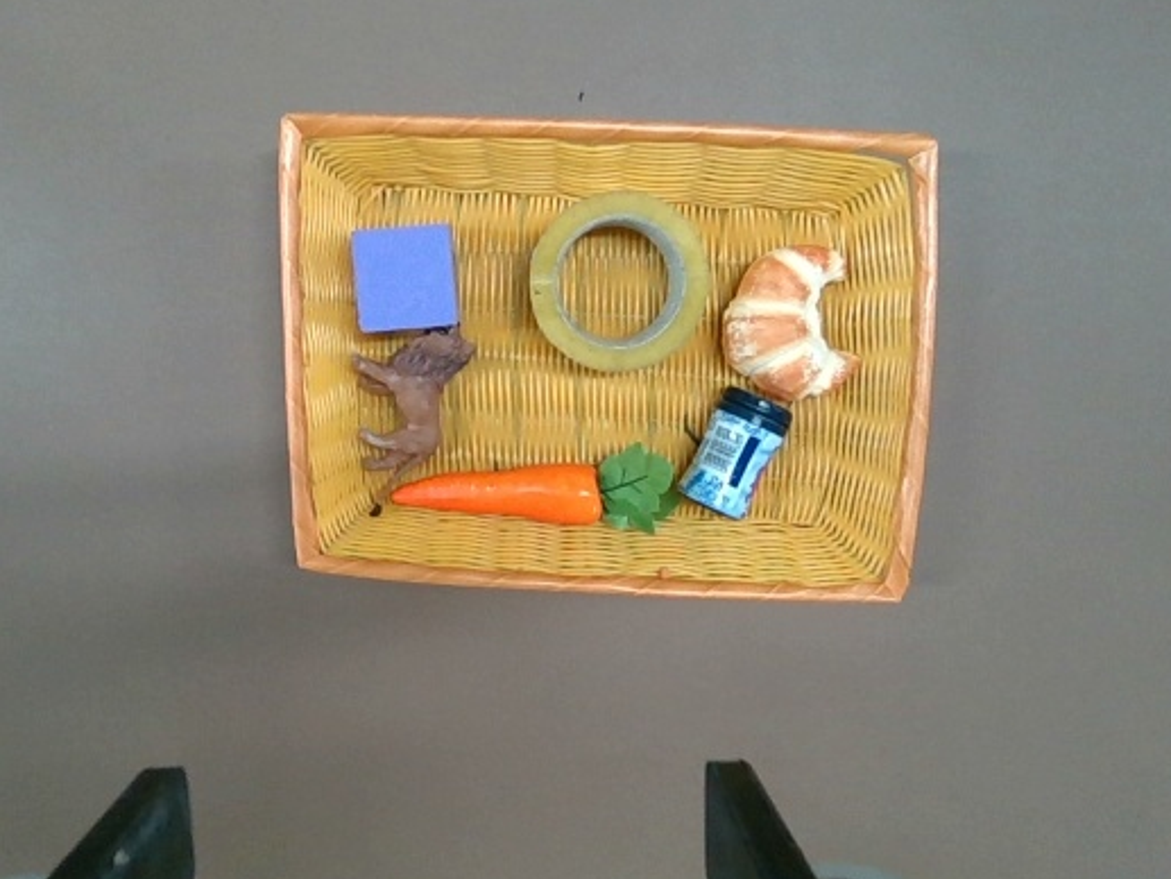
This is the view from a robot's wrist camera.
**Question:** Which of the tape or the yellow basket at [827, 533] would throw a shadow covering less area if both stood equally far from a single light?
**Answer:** the tape

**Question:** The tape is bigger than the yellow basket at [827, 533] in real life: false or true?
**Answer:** false

